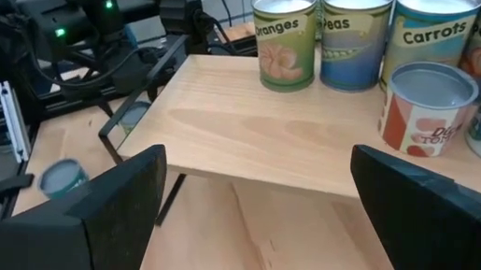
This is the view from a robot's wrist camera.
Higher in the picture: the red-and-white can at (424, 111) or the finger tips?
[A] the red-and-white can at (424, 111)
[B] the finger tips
[A] the red-and-white can at (424, 111)

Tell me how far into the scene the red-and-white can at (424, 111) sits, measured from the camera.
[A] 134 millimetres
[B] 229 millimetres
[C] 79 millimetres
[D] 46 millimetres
[B] 229 millimetres

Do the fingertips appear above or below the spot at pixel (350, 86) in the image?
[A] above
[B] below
[B] below

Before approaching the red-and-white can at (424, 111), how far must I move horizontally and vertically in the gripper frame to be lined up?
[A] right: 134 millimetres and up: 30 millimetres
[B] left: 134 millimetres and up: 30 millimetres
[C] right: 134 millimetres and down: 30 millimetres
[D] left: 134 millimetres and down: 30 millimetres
[C] right: 134 millimetres and down: 30 millimetres

